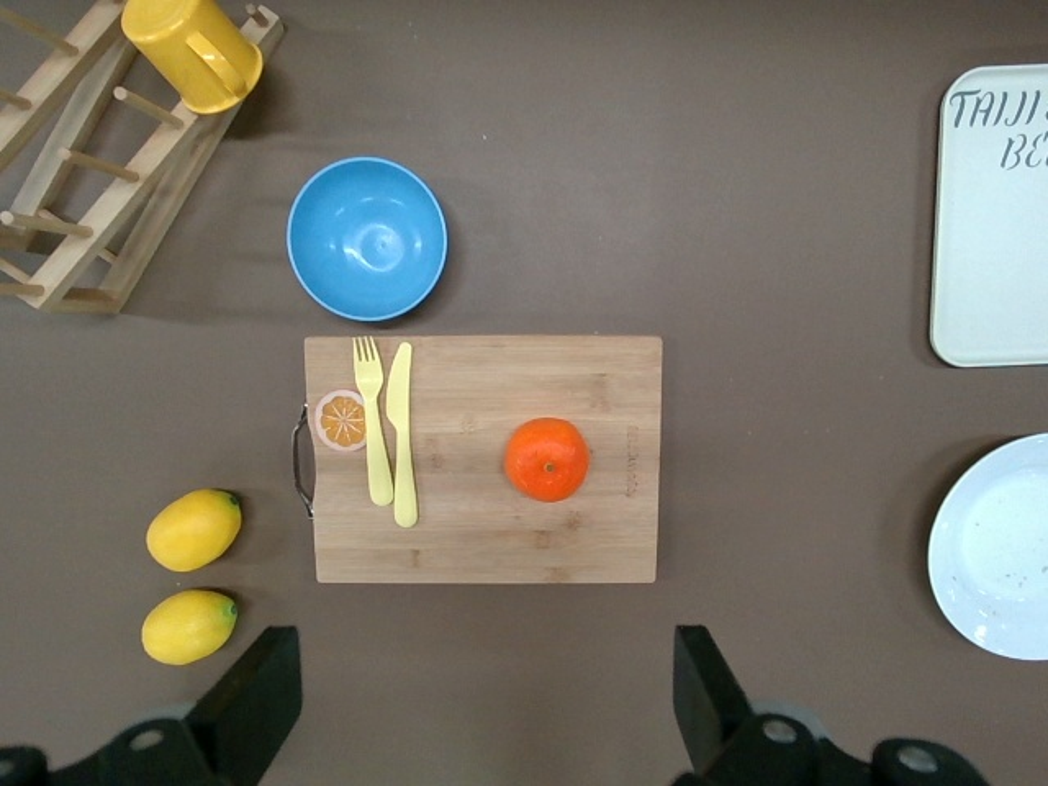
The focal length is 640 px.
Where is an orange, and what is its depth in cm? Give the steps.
Position in the image: (547, 451)
Edge pixels: (505, 460), (588, 460)
Size in pixels = 588 − 505 = 83 px
True size ≈ 7.2 cm
Depth = focal length × true size ÷ size in pixels = 640 × 7.2 ÷ 83 = 55.5 cm
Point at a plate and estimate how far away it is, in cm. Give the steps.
Position in the image: (988, 547)
Edge pixels: (988, 454), (988, 650)
Size in pixels = 650 − 454 = 196 px
True size ≈ 19.6 cm
Depth = focal length × true size ÷ size in pixels = 640 × 19.6 ÷ 196 = 64.0 cm
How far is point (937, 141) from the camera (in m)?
0.572
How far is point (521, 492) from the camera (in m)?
0.599
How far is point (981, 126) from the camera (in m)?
0.568
